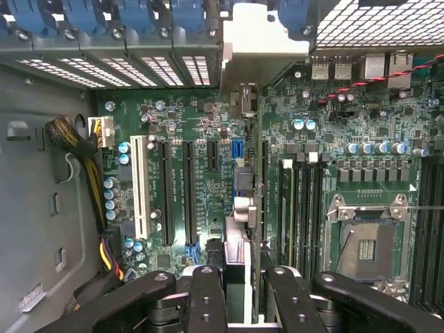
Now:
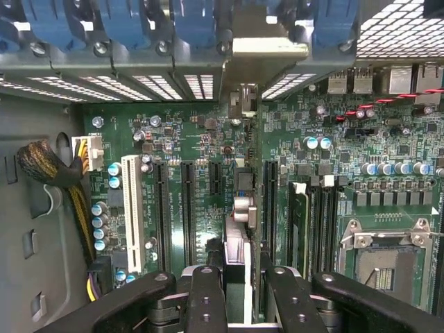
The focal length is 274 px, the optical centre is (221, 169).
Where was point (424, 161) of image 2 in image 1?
[401, 142]
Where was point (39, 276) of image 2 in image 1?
[60, 233]
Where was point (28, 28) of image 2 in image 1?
[63, 19]
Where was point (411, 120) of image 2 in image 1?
[389, 104]
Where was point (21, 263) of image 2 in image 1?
[46, 220]
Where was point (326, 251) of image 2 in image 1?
[313, 223]
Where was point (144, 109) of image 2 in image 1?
[150, 95]
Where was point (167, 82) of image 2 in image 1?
[170, 66]
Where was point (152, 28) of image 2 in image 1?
[156, 18]
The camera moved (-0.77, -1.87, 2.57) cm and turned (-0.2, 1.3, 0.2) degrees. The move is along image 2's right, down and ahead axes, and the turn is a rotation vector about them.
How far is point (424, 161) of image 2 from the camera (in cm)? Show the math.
In image 1: (401, 142)
Lens distortion: small
Corrected for the turn = (401, 142) rotated by (0.2, -1.3, -0.2) degrees = (392, 141)
Disparity in x = 392 - 424 = -32 px
Pixels from centre = 392 - 221 = 171 px
Depth = (focal length * move right - pixels from centre * move ahead) / disparity = (274 * (-0.77) - 171 * 2.57) / (-32) = (-210.98 - 439.47) / (-32) = -650.45 / (-32) = 20.3 cm
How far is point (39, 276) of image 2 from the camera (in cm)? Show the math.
In image 1: (60, 233)
Lens distortion: small
Corrected for the turn = (60, 233) rotated by (0.2, -1.3, -0.2) degrees = (52, 233)
Disparity in y = 233 - 276 = -43 px
Pixels from centre = 233 - 169 = 64 px
Depth = (focal length * move down - pixels from centre * move ahead) / disparity = (274 * (-1.87) - 64 * 2.57) / (-43) = (-512.38 - 164.48) / (-43) = -676.86 / (-43) = 15.7 cm
